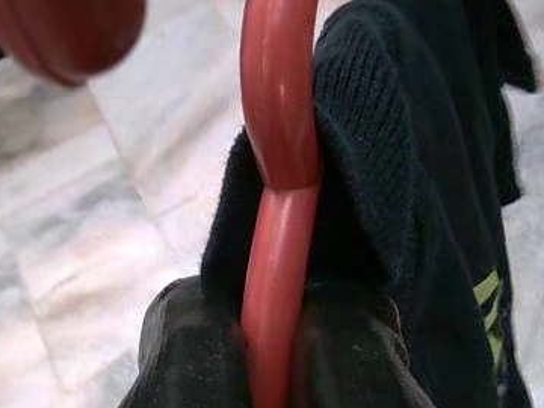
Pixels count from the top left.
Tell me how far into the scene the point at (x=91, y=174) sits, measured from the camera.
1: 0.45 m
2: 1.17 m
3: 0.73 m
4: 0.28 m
2
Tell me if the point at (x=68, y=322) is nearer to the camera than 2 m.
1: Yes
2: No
1
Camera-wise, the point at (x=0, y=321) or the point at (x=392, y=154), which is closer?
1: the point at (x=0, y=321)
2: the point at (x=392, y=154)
2
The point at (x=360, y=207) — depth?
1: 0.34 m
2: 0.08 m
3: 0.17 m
2
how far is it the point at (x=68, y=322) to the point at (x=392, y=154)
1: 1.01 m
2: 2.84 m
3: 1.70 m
1
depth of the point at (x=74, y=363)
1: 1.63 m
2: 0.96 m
2
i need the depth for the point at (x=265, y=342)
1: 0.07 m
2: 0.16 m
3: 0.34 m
1
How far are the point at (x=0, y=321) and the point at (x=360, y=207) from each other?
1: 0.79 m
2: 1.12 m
2
